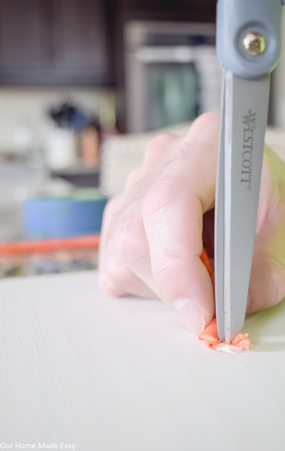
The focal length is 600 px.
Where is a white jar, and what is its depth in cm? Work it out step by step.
Position in the image: (60, 149)
Opposite edges: (59, 169), (62, 128)
Apparent span = √((62 - 59)² + (169 - 128)²) = 41 px
Actual span ≈ 16.0 cm
Distance from the camera = focal length × actual span / apparent span = 600 × 16.0 / 41 = 234.1 cm
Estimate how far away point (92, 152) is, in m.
2.427
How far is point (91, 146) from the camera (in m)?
2.418
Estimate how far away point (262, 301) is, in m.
0.776
